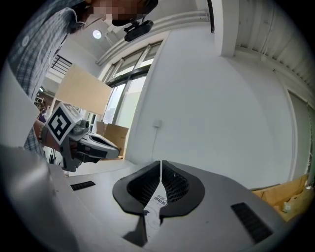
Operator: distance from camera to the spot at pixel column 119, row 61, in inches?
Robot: 112.0 in.
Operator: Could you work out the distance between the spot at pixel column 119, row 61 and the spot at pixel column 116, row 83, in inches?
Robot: 84.7 in.
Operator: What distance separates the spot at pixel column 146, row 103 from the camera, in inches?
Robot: 37.9 in.
